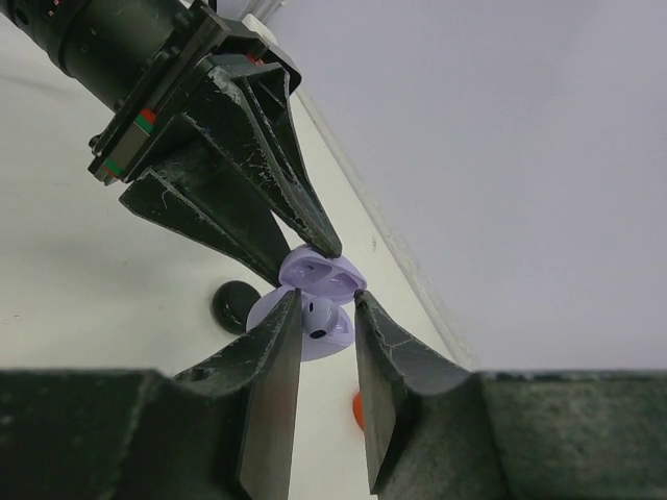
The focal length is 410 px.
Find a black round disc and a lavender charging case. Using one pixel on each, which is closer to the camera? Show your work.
Black round disc: at (232, 302), depth ≈ 33.9 cm
Lavender charging case: at (335, 280), depth ≈ 17.1 cm
Compare the depths: 17.1 < 33.9
Closer to the camera: lavender charging case
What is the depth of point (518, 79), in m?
0.529
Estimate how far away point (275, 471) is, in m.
0.079
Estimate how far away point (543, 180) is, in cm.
52.7
